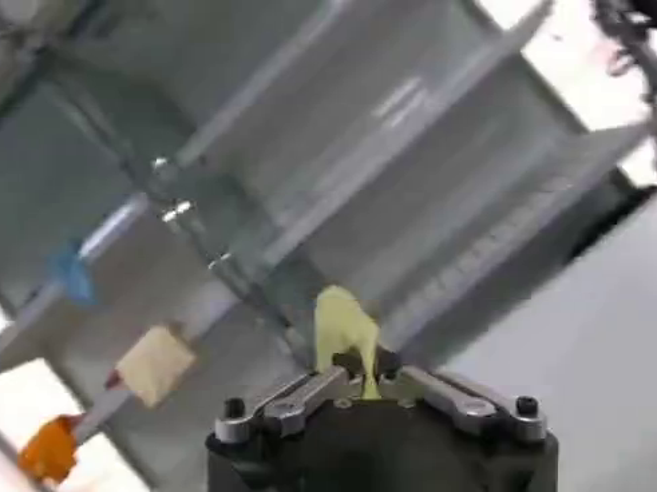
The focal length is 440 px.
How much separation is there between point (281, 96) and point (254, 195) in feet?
1.056

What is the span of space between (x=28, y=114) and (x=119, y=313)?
2.345 feet

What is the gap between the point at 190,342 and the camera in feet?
4.281

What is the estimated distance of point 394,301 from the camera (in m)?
1.423

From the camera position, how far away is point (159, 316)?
1526 mm

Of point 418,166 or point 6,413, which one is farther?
point 6,413

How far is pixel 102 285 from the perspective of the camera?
4.964 ft

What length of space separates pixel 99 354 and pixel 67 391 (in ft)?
0.595

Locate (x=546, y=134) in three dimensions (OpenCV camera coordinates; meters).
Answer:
(0.647, -0.331, 1.290)

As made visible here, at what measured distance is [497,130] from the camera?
1310mm

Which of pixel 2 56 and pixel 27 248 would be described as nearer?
pixel 2 56

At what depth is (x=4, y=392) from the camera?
1579 mm

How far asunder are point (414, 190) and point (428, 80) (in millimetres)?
339

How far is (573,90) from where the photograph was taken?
130.1cm

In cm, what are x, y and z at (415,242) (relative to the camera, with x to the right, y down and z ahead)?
(27.5, -1.0, 138.9)

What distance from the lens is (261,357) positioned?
1.528 meters
